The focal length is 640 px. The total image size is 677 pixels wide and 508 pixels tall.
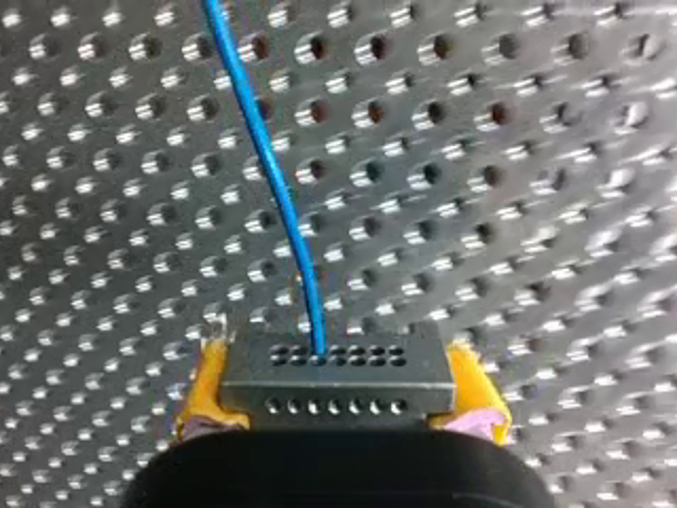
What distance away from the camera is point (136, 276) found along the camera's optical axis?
0.26m

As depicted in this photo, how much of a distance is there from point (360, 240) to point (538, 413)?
9.5 cm

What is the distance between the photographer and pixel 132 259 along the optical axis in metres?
0.26

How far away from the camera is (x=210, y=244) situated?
24.6cm

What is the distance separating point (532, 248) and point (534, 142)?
0.04 metres

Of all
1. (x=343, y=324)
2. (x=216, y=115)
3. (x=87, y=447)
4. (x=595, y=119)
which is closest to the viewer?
(x=595, y=119)

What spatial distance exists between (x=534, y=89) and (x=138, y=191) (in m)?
0.15

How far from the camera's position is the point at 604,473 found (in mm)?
245

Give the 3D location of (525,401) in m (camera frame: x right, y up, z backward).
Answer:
(0.071, -0.056, -0.241)

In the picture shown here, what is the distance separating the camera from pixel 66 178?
249mm

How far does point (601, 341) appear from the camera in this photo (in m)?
0.23

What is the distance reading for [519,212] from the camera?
216 mm

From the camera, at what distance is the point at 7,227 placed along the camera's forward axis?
0.26 m

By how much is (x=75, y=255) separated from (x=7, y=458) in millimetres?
128

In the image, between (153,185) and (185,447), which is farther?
(153,185)

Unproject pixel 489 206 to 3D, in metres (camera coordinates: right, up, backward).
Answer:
(0.051, 0.016, -0.217)

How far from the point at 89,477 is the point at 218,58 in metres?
0.21

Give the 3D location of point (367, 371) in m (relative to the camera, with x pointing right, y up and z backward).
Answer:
(0.005, -0.021, -0.114)

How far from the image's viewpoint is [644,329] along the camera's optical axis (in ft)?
0.73

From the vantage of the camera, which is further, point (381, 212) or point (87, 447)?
point (87, 447)

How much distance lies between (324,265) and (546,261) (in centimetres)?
7.9

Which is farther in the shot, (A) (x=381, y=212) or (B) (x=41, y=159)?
(B) (x=41, y=159)

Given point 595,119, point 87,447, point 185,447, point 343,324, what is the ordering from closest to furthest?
point 185,447
point 595,119
point 343,324
point 87,447
